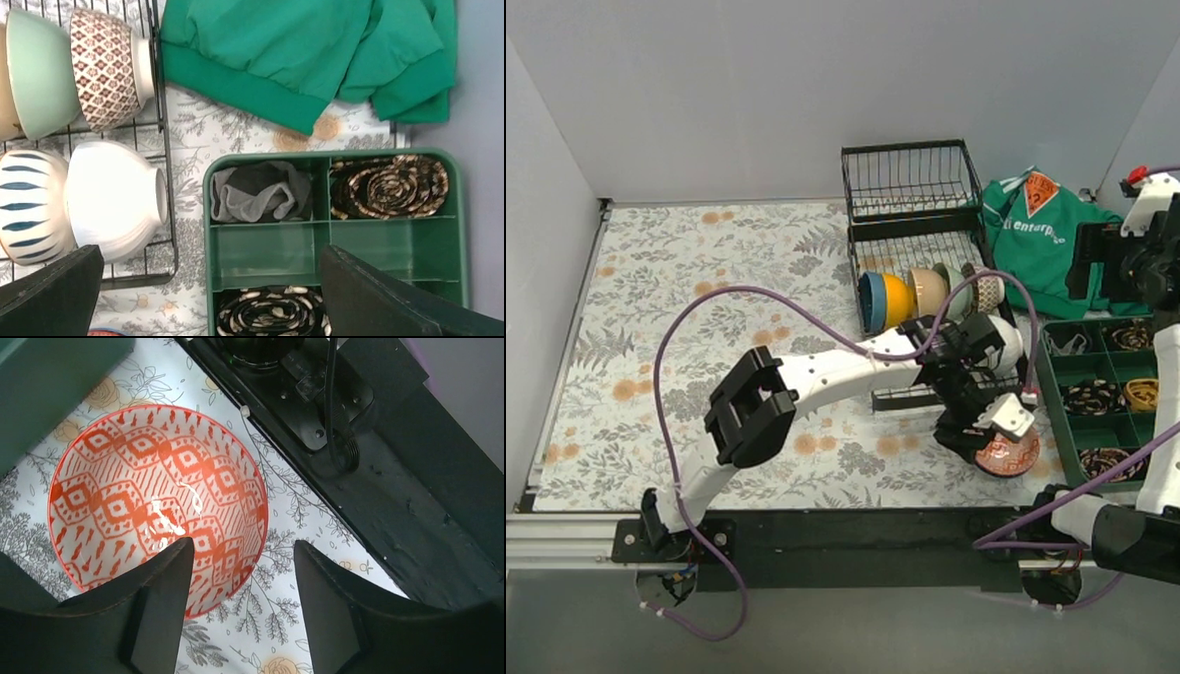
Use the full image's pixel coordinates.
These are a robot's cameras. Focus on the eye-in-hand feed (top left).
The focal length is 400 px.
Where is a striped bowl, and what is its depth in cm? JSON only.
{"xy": [27, 206], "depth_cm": 32.8}
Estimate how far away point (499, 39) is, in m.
0.336
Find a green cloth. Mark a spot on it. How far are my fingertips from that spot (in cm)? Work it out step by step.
Where the fingertips would meet: at (209, 253), depth ≈ 14.9 cm
Green cloth: at (294, 25), depth ≈ 38.6 cm
Forward = object depth − fingertip depth = 38.6 − 14.9 = 23.7 cm
Right of the fingertips ≈ 8.1 cm
Down from the fingertips ≈ -19.1 cm
Total distance = √(forward² + right² + down²) = √(23.7² + 8.1² + (-19.1)²) = 31.5 cm
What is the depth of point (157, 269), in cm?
44.4
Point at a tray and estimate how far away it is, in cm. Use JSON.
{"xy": [461, 259], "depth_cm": 35.7}
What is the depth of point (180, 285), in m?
0.443
